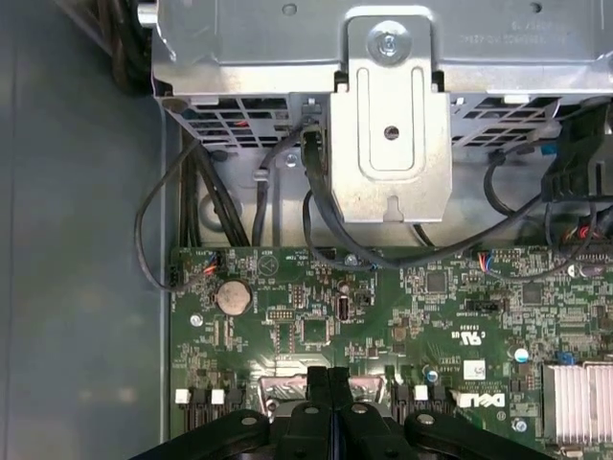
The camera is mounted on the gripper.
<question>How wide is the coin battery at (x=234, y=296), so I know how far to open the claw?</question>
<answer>0.9 in, roughly.</answer>
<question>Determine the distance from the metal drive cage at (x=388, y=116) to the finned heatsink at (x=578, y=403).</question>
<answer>Roughly 8.0 in.</answer>
